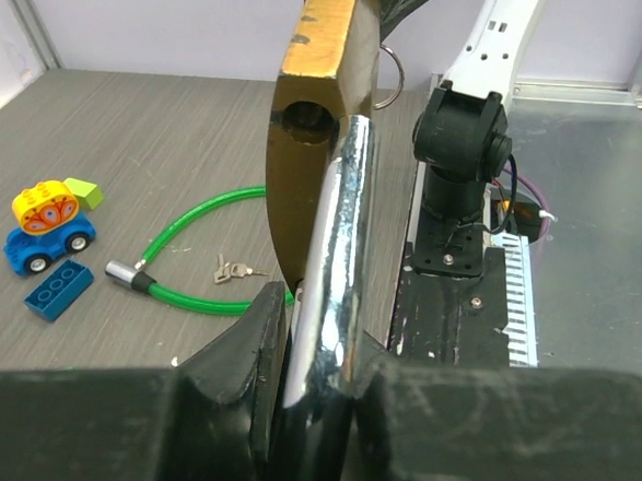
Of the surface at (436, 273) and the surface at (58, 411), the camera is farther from the surface at (436, 273).
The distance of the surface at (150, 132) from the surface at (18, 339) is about 35.7 centimeters.
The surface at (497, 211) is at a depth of 54.7 centimeters.
